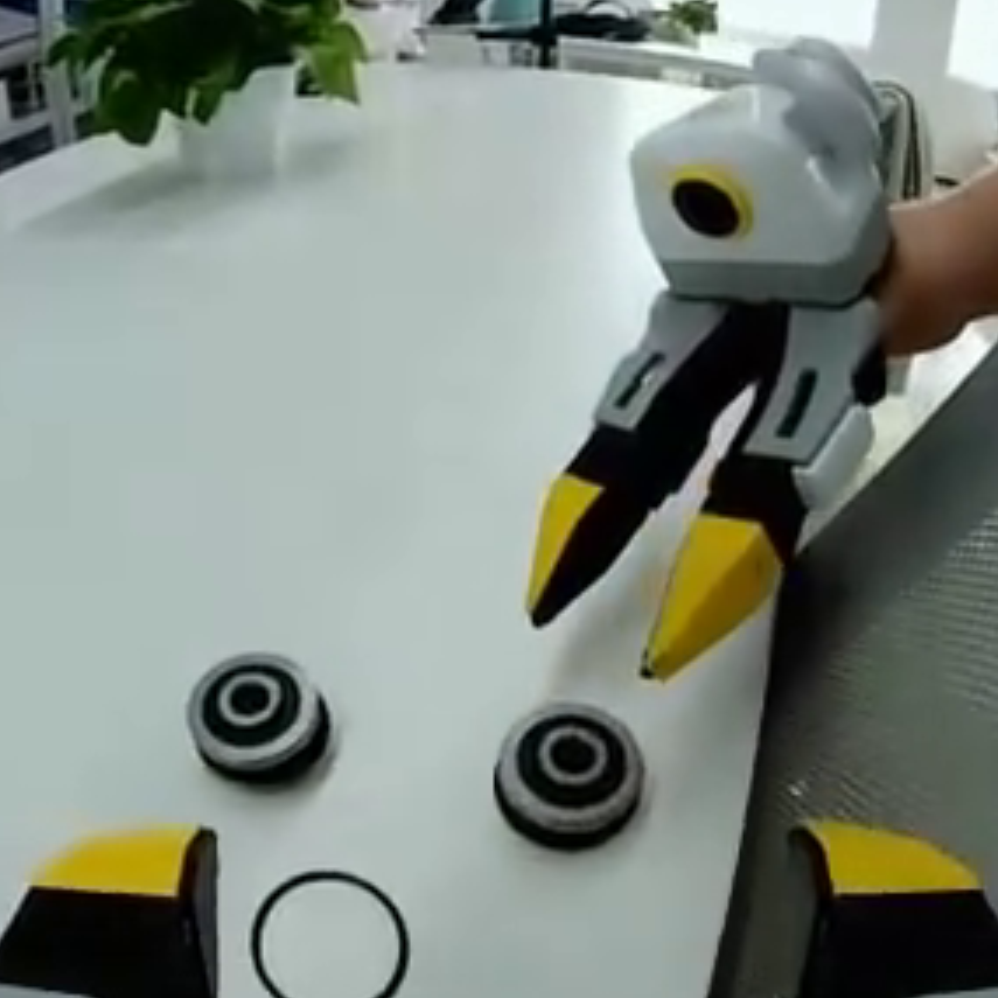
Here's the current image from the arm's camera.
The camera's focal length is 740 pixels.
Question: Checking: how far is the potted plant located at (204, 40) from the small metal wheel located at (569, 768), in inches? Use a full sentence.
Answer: In the real scene, the potted plant located at (204, 40) and the small metal wheel located at (569, 768) are separated by 29.9 inches, point to point.

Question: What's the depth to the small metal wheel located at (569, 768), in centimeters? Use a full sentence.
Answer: The z-distance from the camera to the small metal wheel located at (569, 768) is 20.3 centimeters.

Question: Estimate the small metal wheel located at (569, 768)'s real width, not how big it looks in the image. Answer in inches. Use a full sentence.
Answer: The real width of the small metal wheel located at (569, 768) is roughly 1.7 inches.

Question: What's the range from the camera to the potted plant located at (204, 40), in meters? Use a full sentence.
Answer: The potted plant located at (204, 40) lies at roughly 0.598 meters from the camera.

